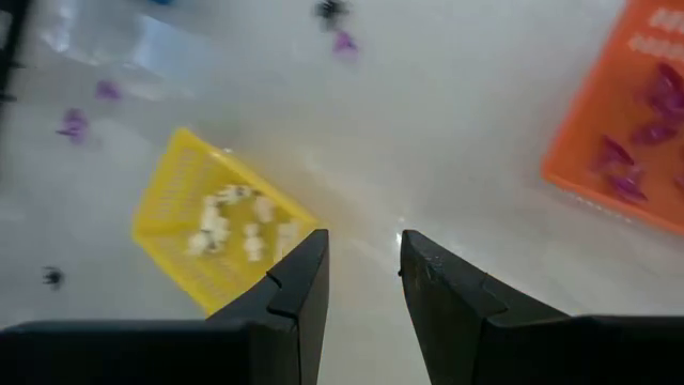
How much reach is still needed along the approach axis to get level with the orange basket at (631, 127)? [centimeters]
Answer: 12.6 centimeters.
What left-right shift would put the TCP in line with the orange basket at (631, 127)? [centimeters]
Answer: Right by 17.6 centimeters.
